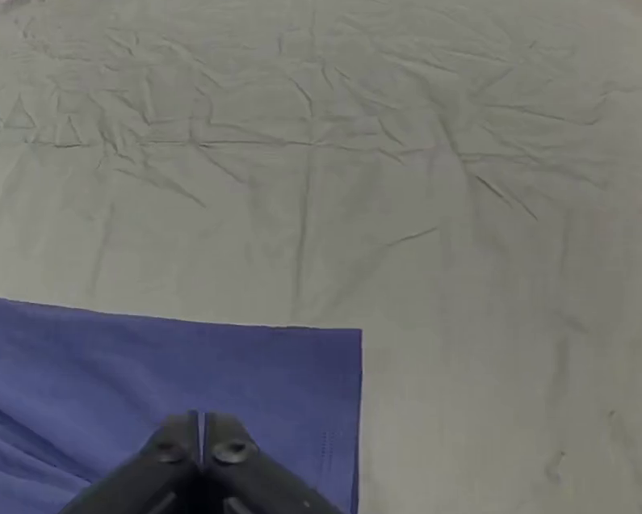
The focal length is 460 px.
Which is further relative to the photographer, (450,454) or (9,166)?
(9,166)

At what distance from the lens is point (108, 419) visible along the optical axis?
0.772 feet

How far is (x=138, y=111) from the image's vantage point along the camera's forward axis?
443 millimetres

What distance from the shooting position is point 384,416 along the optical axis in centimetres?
25.4

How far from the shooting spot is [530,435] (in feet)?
0.81

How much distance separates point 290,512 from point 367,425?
18.8 centimetres

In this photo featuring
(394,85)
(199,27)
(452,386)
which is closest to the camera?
(452,386)

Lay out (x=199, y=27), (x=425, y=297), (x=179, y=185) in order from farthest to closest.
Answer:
(x=199, y=27)
(x=179, y=185)
(x=425, y=297)

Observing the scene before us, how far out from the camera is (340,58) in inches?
19.97

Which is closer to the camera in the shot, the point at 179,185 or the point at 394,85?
the point at 179,185

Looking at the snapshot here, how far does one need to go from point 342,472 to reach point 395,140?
11.36 inches

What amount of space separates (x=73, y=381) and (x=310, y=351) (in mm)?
147

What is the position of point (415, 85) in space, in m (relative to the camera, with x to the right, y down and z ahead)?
(0.108, -0.181, 0.472)

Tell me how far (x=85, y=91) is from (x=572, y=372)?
22.14 inches

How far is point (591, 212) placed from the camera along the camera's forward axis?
0.36 m

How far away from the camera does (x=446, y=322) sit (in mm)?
295

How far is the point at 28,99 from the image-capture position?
47.1 centimetres

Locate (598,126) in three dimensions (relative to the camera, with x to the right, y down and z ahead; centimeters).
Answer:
(30.9, -13.0, 43.6)

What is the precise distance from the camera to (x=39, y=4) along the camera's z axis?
74.1 cm

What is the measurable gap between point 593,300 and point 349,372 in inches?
7.53

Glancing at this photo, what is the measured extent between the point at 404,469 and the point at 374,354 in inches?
2.86

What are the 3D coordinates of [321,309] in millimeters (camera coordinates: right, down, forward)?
(1, 34, 298)

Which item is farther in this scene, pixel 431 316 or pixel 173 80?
pixel 173 80
